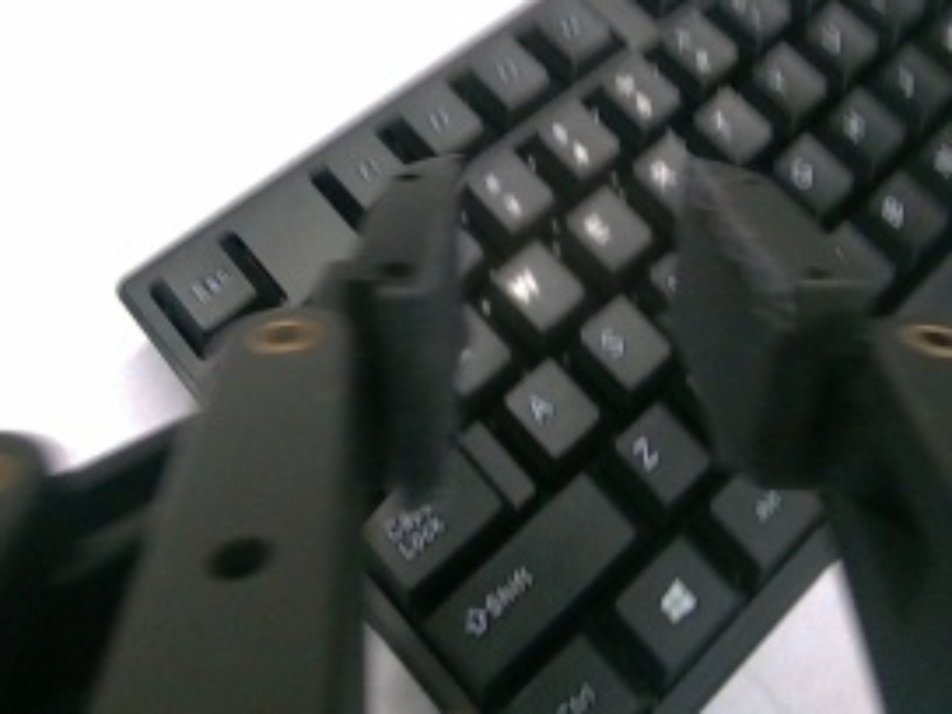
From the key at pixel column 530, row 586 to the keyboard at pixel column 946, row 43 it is 15 centimeters.
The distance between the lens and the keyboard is 17 centimeters.
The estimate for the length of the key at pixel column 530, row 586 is 4 centimeters.
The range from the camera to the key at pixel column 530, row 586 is 13 centimeters.
